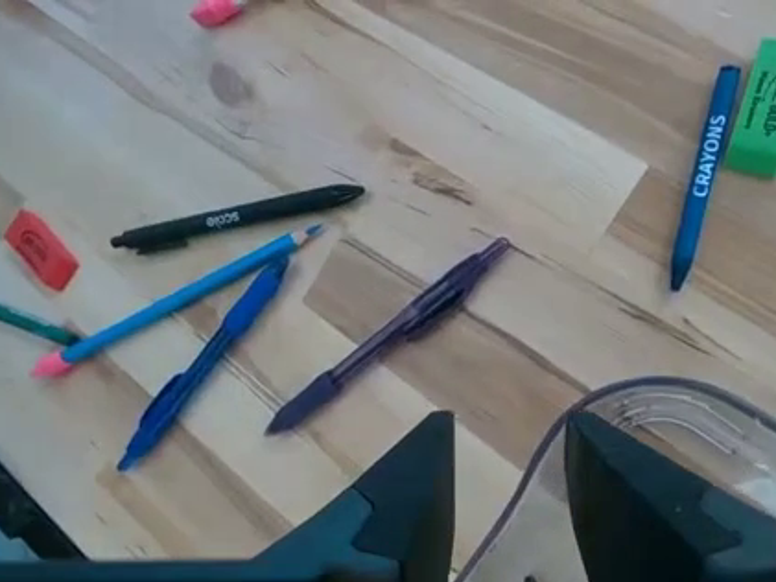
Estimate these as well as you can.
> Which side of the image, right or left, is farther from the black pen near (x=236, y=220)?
right
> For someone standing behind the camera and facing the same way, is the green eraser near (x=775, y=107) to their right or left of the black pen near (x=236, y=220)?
right
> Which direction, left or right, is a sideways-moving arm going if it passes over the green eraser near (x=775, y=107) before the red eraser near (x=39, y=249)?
left
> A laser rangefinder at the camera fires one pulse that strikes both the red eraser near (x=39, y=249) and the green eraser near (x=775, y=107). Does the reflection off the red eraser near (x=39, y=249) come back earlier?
no
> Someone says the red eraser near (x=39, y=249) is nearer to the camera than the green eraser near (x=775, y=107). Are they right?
no
